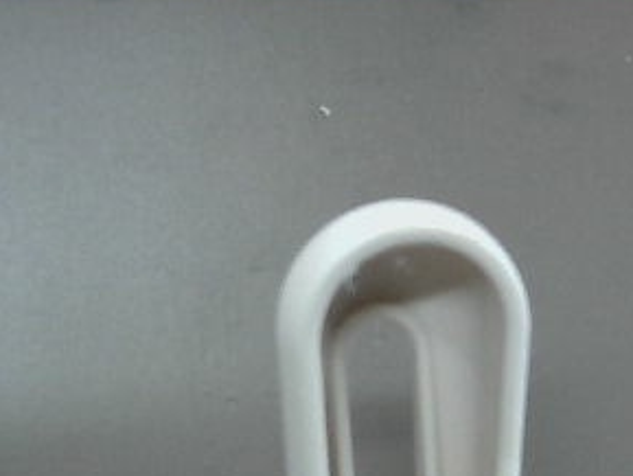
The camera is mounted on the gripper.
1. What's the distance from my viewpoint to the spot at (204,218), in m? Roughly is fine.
0.24 m from the camera.
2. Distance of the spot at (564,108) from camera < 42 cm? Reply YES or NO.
YES.
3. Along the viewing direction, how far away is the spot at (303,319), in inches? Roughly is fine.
It's roughly 5 in from the lens.
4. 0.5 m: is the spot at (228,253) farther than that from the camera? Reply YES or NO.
NO.
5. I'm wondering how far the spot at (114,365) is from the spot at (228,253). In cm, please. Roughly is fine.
That's roughly 4 cm.
